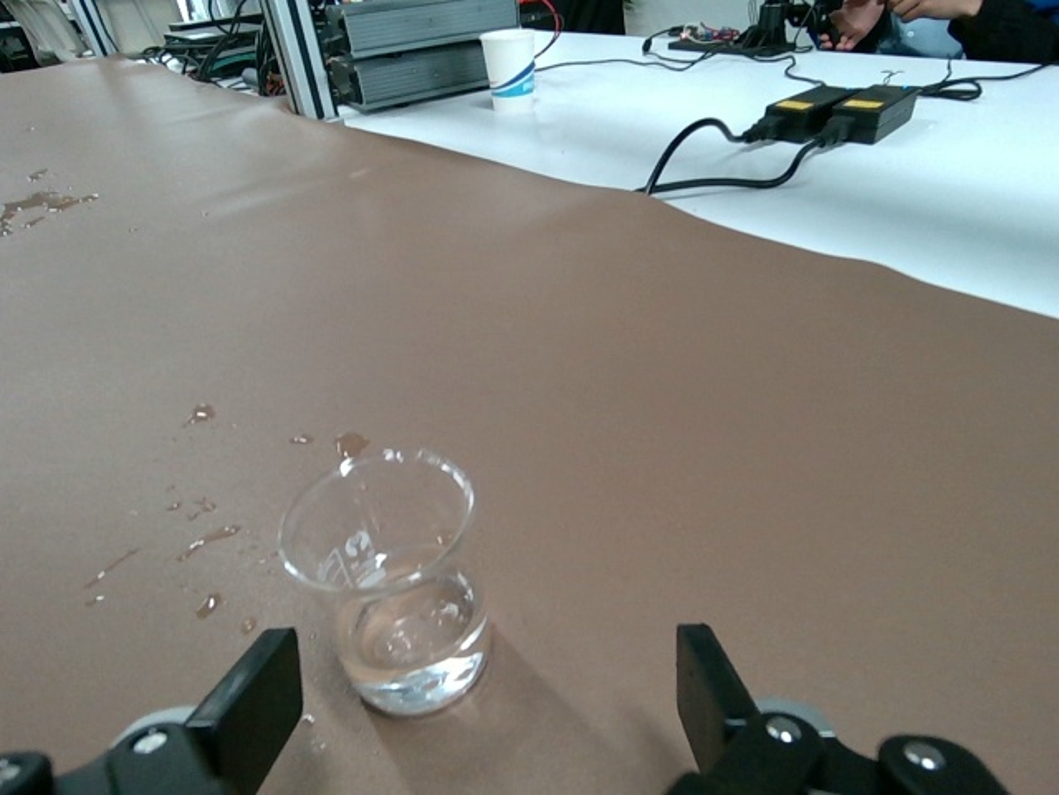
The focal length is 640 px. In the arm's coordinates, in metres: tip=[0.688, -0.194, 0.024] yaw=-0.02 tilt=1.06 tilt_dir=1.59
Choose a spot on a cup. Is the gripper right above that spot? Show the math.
Cup: pixel (373, 534)
Spot straight below the gripper: (505, 706)
Offset right in the image ≈ -0.044 m
Offset up in the image ≈ 0.053 m
Image right, in the arm's axes = (cos(yaw), sin(yaw)) = (cos(-0.02), sin(-0.02)) = (1.000, -0.020)
Image up, in the arm's axes = (-sin(yaw), cos(yaw)) = (0.020, 1.000)
Move = offset right × image right + offset up × image up = -0.044 × (1.000, -0.020) + 0.053 × (0.020, 1.000) = (-0.043, 0.054) m
New position = tip + move = (0.688, -0.194) + (-0.043, 0.054) = (0.645, -0.140) m
Distance to move = √((-0.043)² + 0.054²) = 0.069 m
Lined up (within 0.02 m)? 0.069 ≥ 0.02, so no
